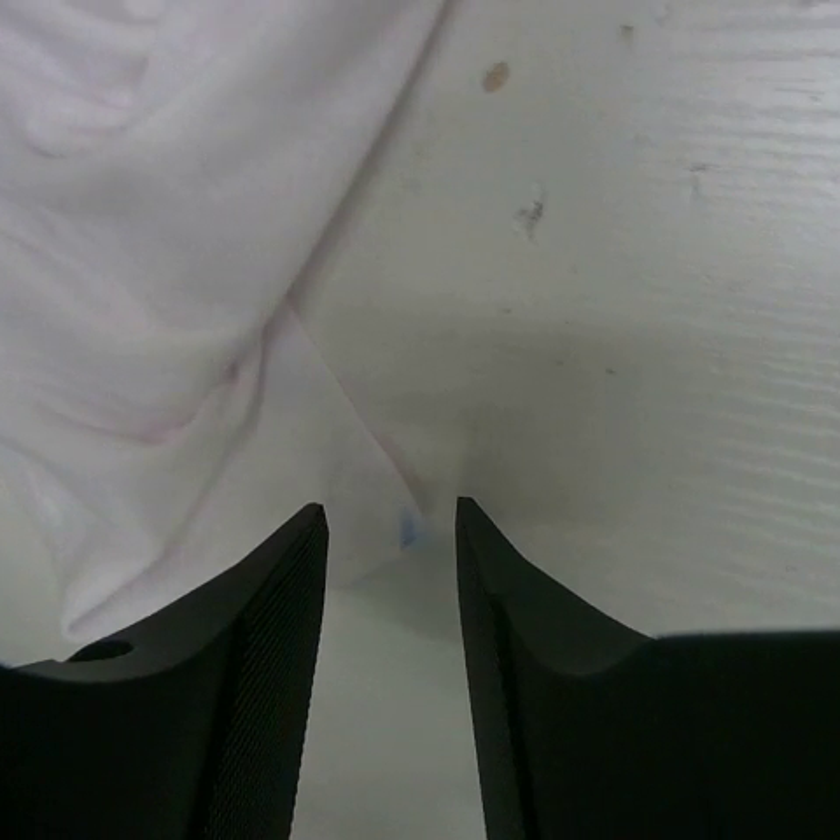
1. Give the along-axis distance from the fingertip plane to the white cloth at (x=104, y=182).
7.2 centimetres along the approach axis.
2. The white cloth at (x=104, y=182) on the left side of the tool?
yes
